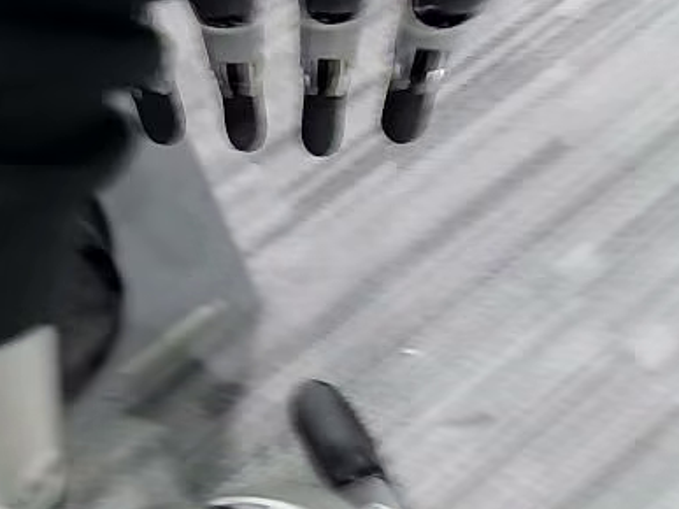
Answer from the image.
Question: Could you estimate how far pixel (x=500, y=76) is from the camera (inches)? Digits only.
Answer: 29.4

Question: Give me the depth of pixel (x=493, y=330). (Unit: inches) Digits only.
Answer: 25.5

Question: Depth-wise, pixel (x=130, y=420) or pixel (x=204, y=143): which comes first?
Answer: pixel (x=130, y=420)

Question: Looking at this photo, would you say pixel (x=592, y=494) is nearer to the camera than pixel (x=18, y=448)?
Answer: no

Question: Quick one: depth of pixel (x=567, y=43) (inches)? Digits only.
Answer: 30.2

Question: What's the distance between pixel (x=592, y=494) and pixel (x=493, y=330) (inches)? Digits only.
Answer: 7.5

